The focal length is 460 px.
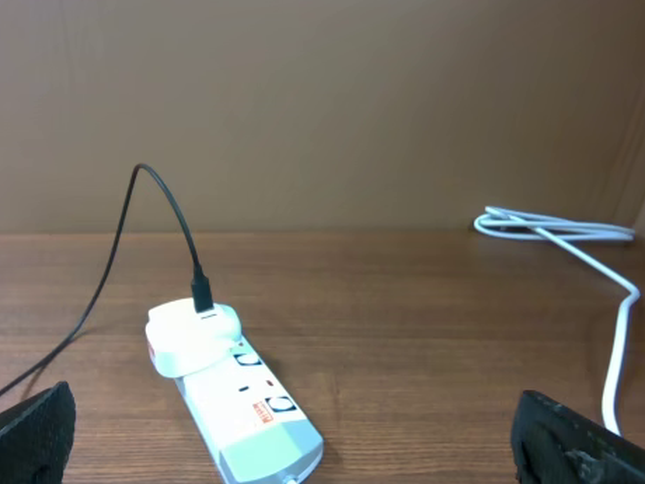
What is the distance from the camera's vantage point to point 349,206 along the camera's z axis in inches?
25.57

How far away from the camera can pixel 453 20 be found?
1.840ft

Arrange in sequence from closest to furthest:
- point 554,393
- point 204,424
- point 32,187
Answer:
point 204,424
point 554,393
point 32,187

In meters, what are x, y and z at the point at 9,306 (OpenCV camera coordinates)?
(-0.322, 0.066, 0.445)

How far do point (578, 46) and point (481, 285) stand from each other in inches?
13.15

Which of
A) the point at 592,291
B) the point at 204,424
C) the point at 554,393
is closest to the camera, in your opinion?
the point at 204,424

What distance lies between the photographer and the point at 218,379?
33.1 cm

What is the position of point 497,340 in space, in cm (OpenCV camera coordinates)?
(16.3, 9.2, 43.7)

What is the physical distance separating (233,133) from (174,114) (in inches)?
3.05

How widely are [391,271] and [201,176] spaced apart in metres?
0.281

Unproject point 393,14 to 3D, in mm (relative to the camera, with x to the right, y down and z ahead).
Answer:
(84, -272, 550)

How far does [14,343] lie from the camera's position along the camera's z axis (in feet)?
1.289

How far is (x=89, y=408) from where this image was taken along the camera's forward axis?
13.02 inches

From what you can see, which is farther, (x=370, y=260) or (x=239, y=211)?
(x=239, y=211)

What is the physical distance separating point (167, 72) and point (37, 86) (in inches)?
6.32

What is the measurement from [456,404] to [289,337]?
0.506 ft

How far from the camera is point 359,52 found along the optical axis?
564 millimetres

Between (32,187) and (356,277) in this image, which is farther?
(32,187)

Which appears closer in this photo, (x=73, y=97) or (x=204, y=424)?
(x=204, y=424)

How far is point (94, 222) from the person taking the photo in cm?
61.4

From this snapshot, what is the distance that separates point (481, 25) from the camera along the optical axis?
568 millimetres

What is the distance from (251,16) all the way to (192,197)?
0.241 m

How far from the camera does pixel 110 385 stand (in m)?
0.353
